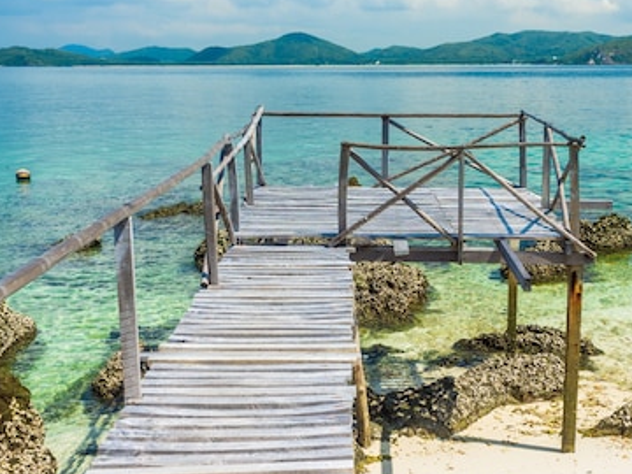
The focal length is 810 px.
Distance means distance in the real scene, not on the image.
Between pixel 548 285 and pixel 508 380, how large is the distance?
7.52m

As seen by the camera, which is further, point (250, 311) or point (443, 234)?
point (443, 234)

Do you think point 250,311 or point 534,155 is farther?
point 534,155

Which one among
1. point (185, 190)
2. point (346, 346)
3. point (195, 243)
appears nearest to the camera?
point (346, 346)

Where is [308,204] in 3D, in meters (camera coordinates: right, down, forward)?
(-0.12, -0.52, 13.09)

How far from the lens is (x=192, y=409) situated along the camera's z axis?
20.2ft

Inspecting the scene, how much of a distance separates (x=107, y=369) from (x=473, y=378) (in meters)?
6.15

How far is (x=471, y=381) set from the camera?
12.2 m

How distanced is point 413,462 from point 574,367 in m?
2.51

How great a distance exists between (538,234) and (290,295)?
382 centimetres

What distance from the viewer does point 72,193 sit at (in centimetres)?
3766

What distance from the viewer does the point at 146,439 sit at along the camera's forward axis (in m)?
5.69

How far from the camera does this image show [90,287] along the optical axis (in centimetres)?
2054

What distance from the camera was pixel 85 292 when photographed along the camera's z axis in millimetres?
20090

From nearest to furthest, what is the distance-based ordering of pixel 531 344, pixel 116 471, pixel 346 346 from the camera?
pixel 116 471 < pixel 346 346 < pixel 531 344

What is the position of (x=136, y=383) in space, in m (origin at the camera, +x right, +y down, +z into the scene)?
(-1.36, 1.11, 6.24)

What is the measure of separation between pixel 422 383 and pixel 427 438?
8.30 ft

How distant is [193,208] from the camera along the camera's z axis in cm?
3056

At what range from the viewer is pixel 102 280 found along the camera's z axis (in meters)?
21.2

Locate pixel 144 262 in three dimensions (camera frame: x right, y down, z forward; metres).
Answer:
(-4.84, 0.73, 23.38)

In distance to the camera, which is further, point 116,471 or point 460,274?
point 460,274

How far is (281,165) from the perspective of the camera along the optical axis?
44897mm

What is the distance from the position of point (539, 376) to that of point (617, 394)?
4.21 feet
